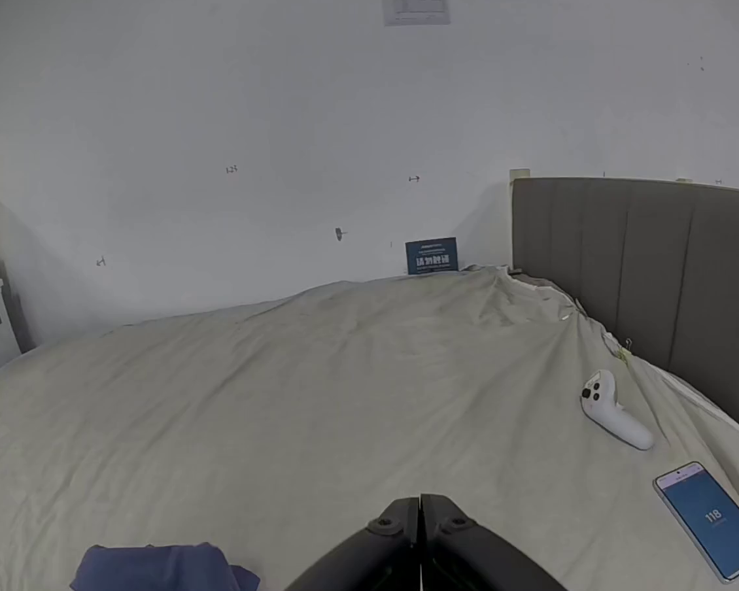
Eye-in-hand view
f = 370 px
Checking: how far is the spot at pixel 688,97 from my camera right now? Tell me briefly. 107 centimetres.
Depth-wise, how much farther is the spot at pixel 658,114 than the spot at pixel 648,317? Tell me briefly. Around 62 centimetres, I think.
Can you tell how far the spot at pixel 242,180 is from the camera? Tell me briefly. Somewhere near 122 centimetres.
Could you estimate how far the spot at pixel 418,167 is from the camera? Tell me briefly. 121 centimetres.
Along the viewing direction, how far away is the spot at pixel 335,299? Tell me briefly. That's 110 centimetres.
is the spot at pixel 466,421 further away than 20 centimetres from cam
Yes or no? yes
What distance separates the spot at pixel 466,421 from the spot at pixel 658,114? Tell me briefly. My estimate is 154 centimetres.
